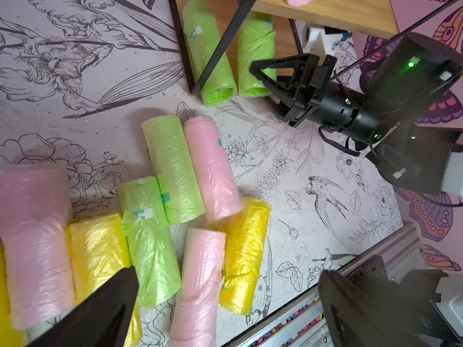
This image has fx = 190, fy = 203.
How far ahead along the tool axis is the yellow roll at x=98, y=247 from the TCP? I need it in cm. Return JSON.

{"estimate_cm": 8.1}

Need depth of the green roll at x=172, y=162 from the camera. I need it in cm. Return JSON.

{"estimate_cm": 24.9}

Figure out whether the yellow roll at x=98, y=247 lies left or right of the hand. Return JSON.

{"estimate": "left"}

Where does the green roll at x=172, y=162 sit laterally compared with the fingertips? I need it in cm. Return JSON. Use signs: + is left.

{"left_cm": 7.3}

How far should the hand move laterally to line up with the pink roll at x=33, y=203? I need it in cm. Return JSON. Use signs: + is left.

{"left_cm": 18.4}

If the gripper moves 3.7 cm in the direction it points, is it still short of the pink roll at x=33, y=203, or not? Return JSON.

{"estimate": true}

